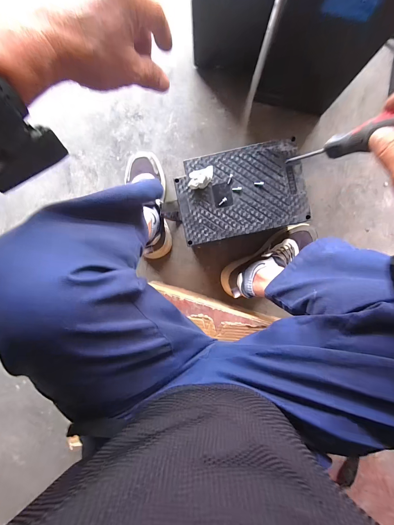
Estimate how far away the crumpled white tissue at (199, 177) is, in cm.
48.1
